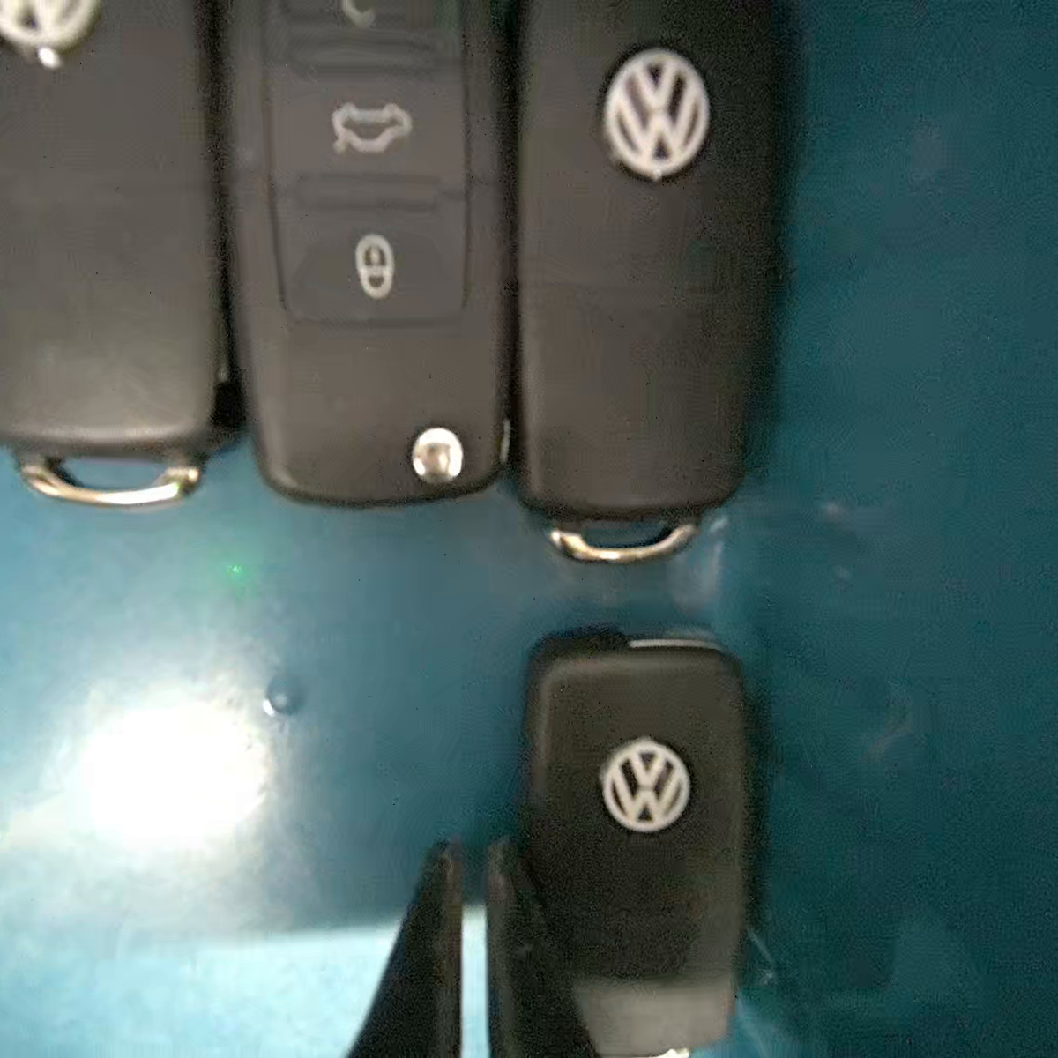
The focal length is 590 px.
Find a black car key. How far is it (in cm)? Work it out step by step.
Position in the image: (368, 222)
Edge pixels: (237, 255), (509, 243)
Size in the image = sqrt((509 - 237)^2 + (255 - 243)^2) = 272 px
Real size ≈ 2.7 cm
Distance = focal length * real size / size in the image = 590 * 2.7 / 272 = 5.9 cm
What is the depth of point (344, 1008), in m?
0.095
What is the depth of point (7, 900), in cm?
9.0
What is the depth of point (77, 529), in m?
0.081
